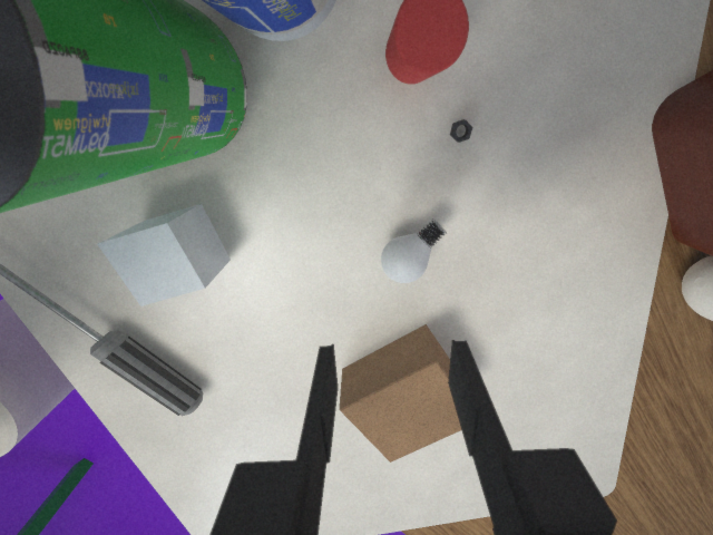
For the cylinder at pixel 426,38 and the nut at pixel 466,134, whose distance to the camera is larger?
(1) the cylinder
(2) the nut

2

The point at 598,388 further away than the cube at pixel 167,255?
(1) Yes
(2) No

1

What distance separates the box at pixel 401,395 from the camera?
(1) 7 cm
(2) 20 cm
(3) 12 cm

2

I want to know how far the point at 244,237 is from the camera.
(1) 9 cm
(2) 13 cm
(3) 20 cm
(4) 30 cm

3

Find the distance between the bulb at pixel 410,253 and the camera.
(1) 10 cm
(2) 30 cm
(3) 51 cm
(4) 17 cm

4

Estimate the true distance between the point at 357,3 and the cylinder at pixel 426,38.
(1) 48 cm
(2) 24 cm
(3) 6 cm
(4) 12 cm

3

I want to know how far the cube at pixel 167,255 is from the bulb at pixel 410,253.
(1) 12 cm
(2) 21 cm

1

Am I right that the can at pixel 58,98 is closer to the camera than the screwdriver at pixel 119,353, or not?
(1) Yes
(2) No

1

